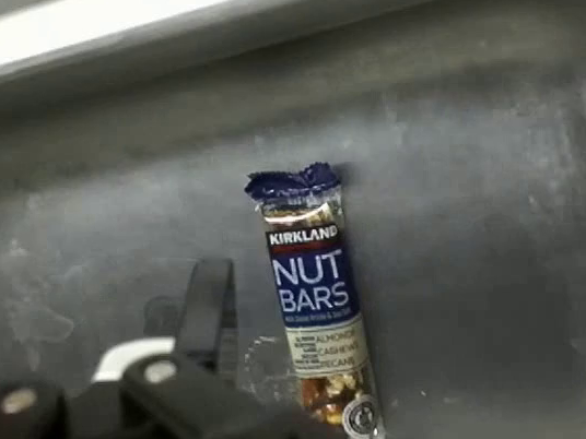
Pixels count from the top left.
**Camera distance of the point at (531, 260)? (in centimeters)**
34.5 cm.

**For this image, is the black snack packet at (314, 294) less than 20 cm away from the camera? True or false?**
false

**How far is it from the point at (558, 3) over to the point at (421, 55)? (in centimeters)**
About 5.7 cm.

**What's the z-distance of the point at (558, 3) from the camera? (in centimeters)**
That's 30.9 cm.

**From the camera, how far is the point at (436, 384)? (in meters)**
The camera is 0.367 m from the point at (436, 384).

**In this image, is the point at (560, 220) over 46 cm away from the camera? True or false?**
false

